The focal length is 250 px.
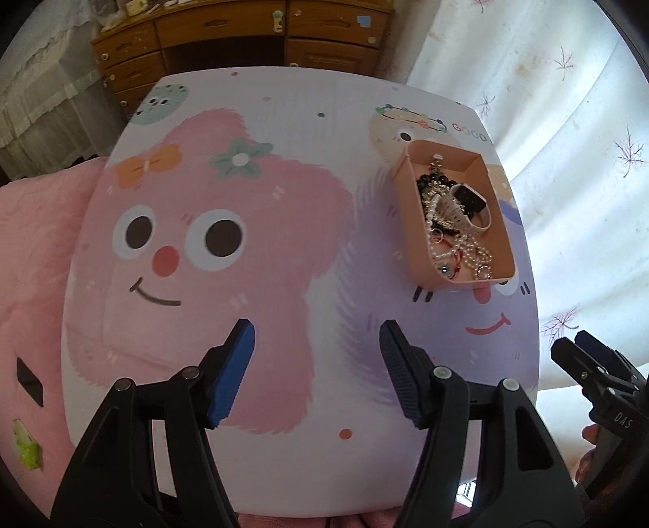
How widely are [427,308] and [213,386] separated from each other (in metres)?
0.24

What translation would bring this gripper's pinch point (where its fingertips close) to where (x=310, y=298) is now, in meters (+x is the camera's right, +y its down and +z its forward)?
(-0.008, 0.008, 0.109)

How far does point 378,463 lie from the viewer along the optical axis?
0.19m

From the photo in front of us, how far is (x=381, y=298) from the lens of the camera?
0.25 metres

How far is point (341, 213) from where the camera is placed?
0.897 feet

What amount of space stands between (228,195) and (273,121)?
5.26 inches

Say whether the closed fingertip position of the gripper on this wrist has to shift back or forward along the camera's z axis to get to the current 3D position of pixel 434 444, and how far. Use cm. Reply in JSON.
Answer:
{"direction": "back", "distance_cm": 8.7}

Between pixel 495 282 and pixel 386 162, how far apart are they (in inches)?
8.06

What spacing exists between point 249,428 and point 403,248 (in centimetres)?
25.0

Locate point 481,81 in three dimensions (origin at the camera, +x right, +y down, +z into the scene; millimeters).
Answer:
(366, -385, 364)

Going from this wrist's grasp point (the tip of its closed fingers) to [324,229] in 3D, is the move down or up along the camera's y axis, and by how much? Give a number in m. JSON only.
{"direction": "up", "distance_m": 0.061}

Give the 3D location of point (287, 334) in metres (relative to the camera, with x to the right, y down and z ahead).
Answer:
(-0.029, 0.076, 0.226)

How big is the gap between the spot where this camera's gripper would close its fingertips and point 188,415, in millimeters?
86

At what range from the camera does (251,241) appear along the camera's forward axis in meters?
0.25

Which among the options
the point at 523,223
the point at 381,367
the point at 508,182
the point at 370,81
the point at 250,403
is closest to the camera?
the point at 250,403

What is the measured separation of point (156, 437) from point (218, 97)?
0.48m

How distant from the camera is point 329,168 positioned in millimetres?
293

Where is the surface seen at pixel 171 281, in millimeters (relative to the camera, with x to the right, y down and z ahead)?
(-154, 28, 228)

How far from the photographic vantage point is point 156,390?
0.07m

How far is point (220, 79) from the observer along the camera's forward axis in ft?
1.12

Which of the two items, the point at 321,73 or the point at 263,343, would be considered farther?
the point at 321,73

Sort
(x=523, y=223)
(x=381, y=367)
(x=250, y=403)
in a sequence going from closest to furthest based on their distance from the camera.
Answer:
1. (x=250, y=403)
2. (x=381, y=367)
3. (x=523, y=223)

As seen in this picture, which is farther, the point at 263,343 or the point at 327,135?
the point at 327,135

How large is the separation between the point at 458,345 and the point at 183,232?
333 mm

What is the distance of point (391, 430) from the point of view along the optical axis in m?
0.20

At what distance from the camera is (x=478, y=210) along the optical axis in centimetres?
27.0

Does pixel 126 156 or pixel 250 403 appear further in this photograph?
pixel 126 156
